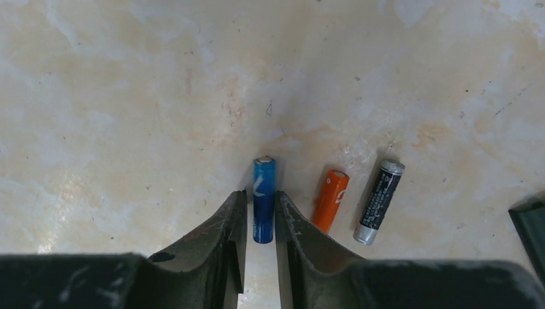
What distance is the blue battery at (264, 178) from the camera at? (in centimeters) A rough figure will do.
14 cm from the camera.
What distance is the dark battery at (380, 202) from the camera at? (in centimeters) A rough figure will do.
14 cm from the camera.
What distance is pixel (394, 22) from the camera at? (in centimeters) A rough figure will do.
12 cm from the camera.
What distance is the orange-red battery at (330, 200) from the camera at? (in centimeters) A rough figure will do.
14 cm from the camera.
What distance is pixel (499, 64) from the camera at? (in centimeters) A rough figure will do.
12 cm from the camera.
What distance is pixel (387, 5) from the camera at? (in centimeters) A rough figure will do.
12 cm from the camera.
